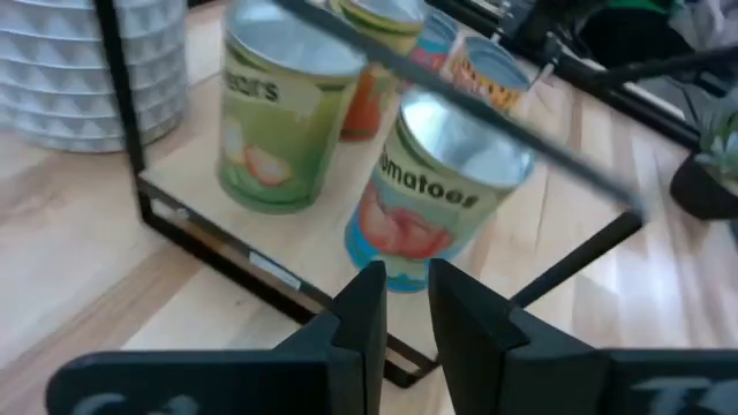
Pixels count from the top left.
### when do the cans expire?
Can't tell from the photo.

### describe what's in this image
A black gripper is in front of a black-framed shelf holding several labeled cans, with a white textured pot at the upper left and a plant in a dark pot at the right.

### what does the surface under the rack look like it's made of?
It looks like light-colored wood.

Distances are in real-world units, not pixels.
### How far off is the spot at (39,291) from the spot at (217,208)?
10.3 centimeters

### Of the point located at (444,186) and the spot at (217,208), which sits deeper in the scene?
the spot at (217,208)

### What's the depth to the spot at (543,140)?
10.3 centimeters

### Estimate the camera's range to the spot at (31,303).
19.7 centimeters

